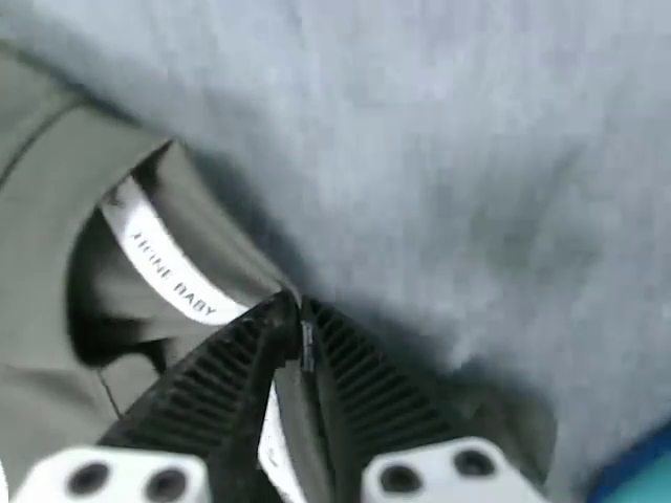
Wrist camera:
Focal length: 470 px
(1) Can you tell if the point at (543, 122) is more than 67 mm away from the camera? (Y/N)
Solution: Y
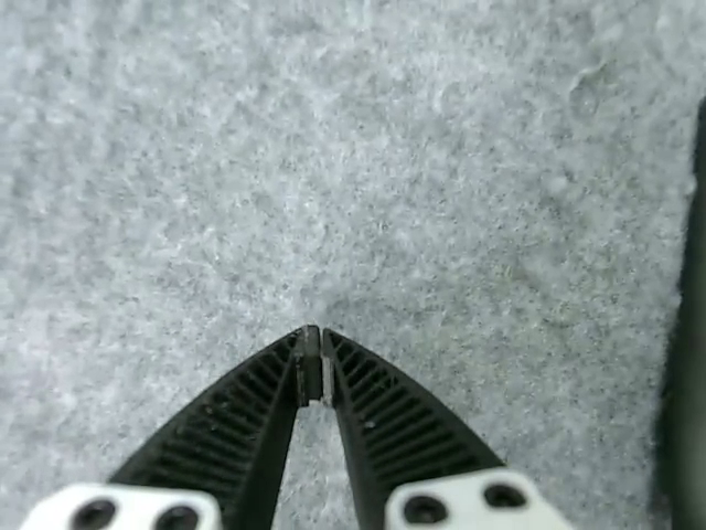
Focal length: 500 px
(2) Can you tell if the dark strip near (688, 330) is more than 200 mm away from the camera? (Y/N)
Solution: N
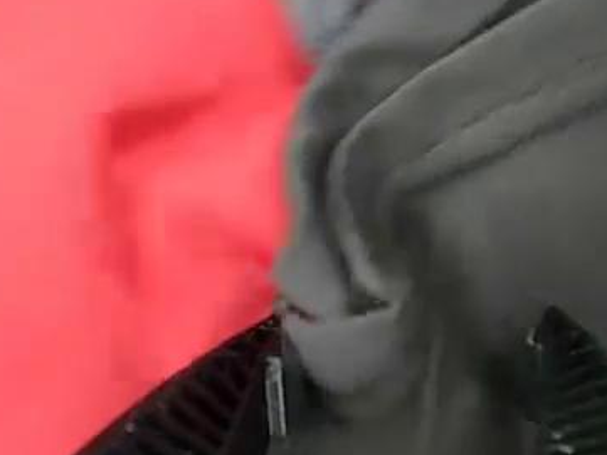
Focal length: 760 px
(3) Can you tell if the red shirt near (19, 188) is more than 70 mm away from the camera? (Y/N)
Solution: Y
